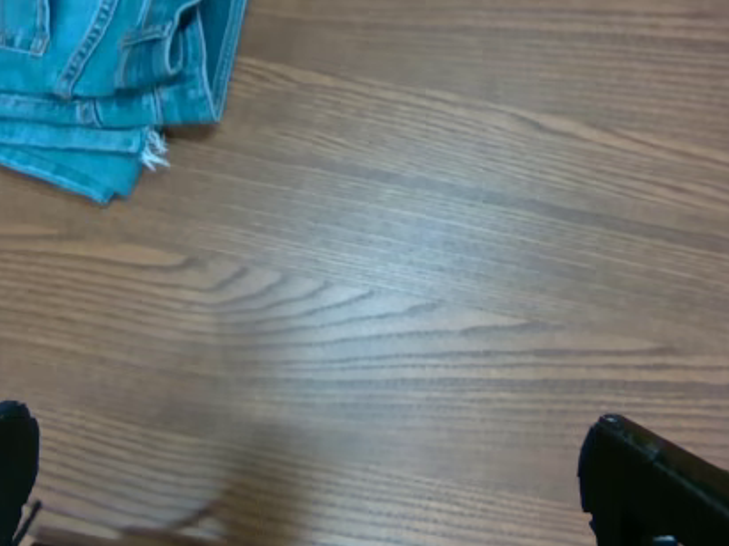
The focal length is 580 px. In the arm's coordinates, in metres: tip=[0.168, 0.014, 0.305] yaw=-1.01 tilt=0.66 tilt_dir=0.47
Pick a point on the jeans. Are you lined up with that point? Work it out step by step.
Jeans: pixel (47, 46)
Spot straight below the gripper: (279, 370)
Offset right in the picture: about -0.168 m
Offset up in the picture: about 0.218 m
Picture right, in the arm's axes = (cos(yaw), sin(yaw)) = (cos(-1.01), sin(-1.01)) = (0.532, -0.847)
Picture up, in the arm's axes = (-sin(yaw), cos(yaw)) = (0.847, 0.532)
Move = offset right * picture right + offset up * picture up = -0.168 * (0.532, -0.847) + 0.218 * (0.847, 0.532) = (0.095, 0.258) m
New position = tip + move = (0.168, 0.014) + (0.095, 0.258) = (0.263, 0.272) m
Length of the move = sqrt(0.095^2 + 0.258^2) = 0.275 m
Lined up (within 0.02 m)? 0.275 >= 0.02, so no
